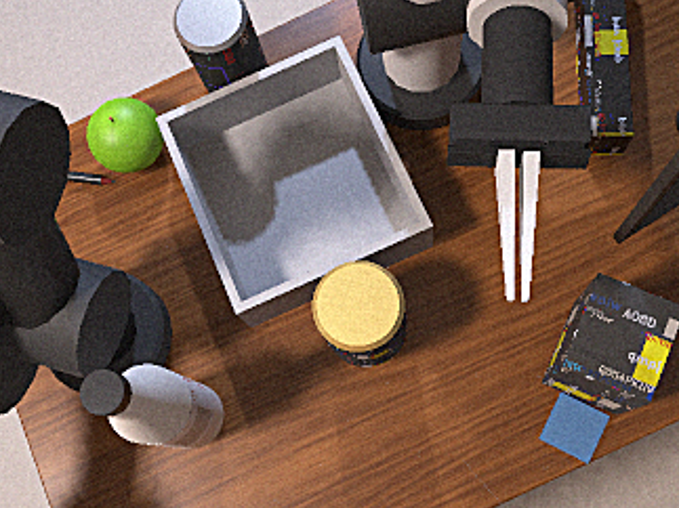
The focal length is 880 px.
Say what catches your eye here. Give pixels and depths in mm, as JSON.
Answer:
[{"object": "box", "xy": [614, 345], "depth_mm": 663}, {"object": "tile", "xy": [574, 427], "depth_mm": 764}, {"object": "bin", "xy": [293, 179], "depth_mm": 846}, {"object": "can", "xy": [360, 313], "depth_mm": 699}]

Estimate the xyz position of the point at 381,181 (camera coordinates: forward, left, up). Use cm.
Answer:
(83.7, -4.0, 6.9)

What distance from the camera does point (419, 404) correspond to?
786 millimetres

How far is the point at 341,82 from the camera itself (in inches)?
34.10

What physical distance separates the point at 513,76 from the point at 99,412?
1.168 feet

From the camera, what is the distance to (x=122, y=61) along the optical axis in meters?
1.60

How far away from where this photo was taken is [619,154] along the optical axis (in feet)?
2.70

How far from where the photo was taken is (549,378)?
74.0cm

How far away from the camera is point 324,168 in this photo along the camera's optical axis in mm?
846

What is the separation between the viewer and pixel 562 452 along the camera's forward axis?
76.4 cm

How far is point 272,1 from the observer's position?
62.96 inches

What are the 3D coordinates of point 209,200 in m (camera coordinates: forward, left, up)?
(0.849, 0.126, 0.052)
